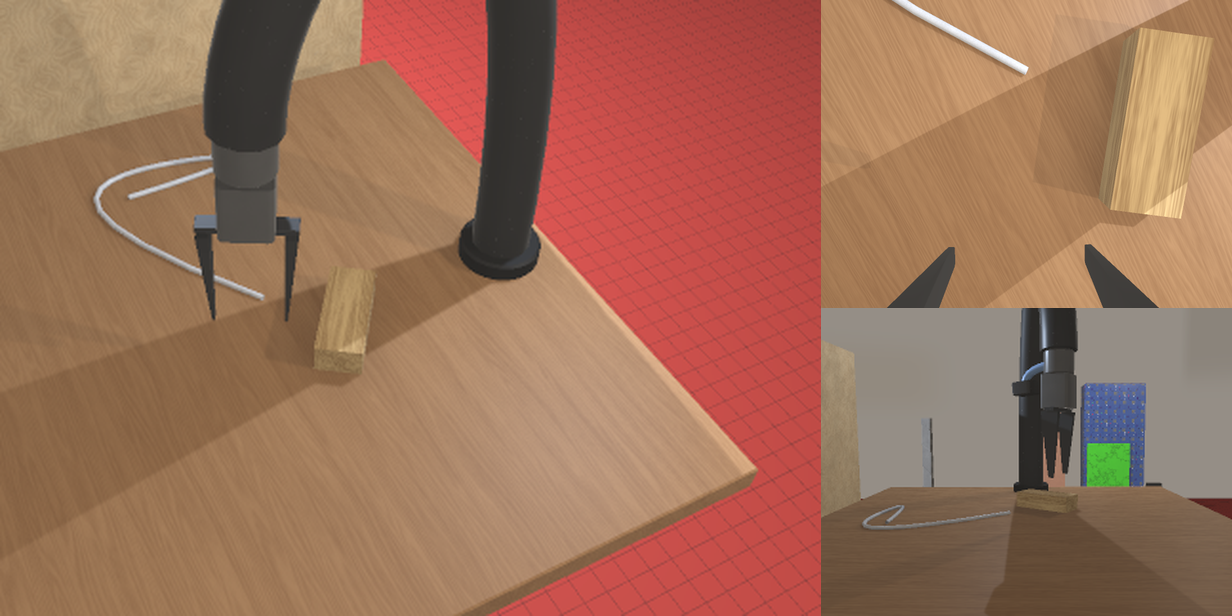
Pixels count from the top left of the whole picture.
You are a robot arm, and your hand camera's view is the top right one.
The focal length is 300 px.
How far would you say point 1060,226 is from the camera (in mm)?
225

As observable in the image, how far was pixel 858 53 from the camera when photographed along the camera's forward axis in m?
0.211

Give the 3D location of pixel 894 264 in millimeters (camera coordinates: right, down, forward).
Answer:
(-101, 85, 226)

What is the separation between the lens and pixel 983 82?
214 mm

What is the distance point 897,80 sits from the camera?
0.213 meters

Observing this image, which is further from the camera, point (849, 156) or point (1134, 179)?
point (849, 156)

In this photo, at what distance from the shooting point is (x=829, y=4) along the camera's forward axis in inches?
8.16

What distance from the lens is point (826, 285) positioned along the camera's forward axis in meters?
0.227

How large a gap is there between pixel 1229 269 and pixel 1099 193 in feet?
0.393

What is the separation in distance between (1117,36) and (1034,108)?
0.257 ft

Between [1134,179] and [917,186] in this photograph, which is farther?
[917,186]

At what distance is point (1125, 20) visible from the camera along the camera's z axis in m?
0.211

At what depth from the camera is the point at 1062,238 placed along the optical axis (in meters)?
0.226

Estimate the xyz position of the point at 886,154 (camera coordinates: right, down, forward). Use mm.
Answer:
(-103, 0, 218)

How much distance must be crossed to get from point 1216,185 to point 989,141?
0.175m

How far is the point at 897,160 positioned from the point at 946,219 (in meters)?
0.057
